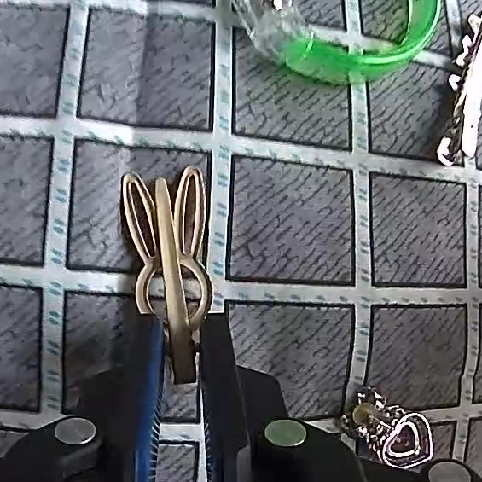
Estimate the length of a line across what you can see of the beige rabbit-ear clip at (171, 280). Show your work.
Physical span ~ 5.3 cm
Opposite edges: (161, 177), (181, 383)
Apparent span = sqrt((181 - 161)**2 + (383 - 177)**2) = 207 px
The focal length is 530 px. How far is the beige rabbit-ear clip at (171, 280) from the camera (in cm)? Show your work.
Depth = focal length * physical span / apparent span = 530 * 5.3 / 207 = 13.6 cm
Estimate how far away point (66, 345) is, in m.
0.130
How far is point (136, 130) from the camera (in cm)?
14.2
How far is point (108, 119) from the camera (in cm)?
14.1
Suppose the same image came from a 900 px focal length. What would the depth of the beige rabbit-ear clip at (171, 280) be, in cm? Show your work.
Depth = focal length * physical span / apparent span = 900 * 5.3 / 207 = 23.0 cm
